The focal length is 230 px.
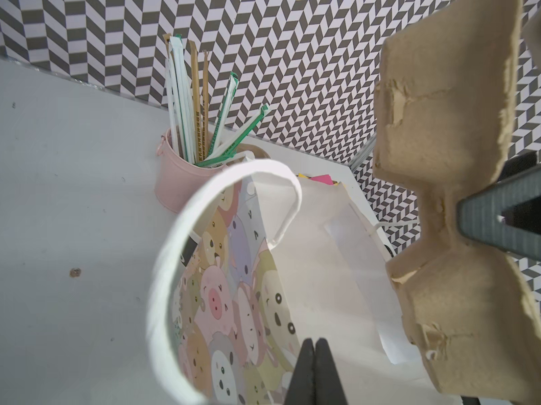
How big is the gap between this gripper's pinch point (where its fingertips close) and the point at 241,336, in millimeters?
94

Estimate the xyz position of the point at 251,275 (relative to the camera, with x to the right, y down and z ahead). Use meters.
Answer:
(-0.011, 0.048, 0.156)

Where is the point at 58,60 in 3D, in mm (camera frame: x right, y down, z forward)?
(-384, -243, 524)

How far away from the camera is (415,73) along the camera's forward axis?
8.5 cm

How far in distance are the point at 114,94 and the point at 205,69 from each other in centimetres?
26.4

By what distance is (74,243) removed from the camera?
349 mm

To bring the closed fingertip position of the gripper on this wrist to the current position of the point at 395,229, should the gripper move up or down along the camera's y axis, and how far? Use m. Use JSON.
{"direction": "down", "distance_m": 0.041}

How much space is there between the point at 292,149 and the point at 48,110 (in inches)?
22.97

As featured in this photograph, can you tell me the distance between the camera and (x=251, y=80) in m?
0.622

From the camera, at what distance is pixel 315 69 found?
2.100 ft

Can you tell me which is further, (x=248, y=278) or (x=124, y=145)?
(x=124, y=145)

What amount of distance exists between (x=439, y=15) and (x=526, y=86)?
2.633 feet

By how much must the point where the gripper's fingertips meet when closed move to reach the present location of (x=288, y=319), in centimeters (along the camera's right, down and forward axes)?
(-0.5, 0.1, 3.0)

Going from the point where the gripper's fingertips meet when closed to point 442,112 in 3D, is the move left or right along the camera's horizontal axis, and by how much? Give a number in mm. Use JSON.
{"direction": "right", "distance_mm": 52}

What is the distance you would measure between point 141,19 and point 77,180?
12.13 inches

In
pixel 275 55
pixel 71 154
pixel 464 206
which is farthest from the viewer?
pixel 275 55

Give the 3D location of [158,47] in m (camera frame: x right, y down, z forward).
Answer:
(-0.220, -0.293, 0.537)

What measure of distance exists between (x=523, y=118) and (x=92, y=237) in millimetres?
985

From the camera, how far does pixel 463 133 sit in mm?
78

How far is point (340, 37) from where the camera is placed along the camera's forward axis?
23.48 inches

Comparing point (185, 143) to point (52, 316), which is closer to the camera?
point (52, 316)

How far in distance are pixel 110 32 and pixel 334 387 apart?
2.099 ft

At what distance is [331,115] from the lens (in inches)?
30.36

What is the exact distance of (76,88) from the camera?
507 mm

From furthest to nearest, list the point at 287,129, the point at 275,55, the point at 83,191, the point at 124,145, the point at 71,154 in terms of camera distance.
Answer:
the point at 287,129, the point at 275,55, the point at 124,145, the point at 71,154, the point at 83,191

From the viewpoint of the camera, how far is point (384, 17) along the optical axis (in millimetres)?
584

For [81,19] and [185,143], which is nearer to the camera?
[185,143]
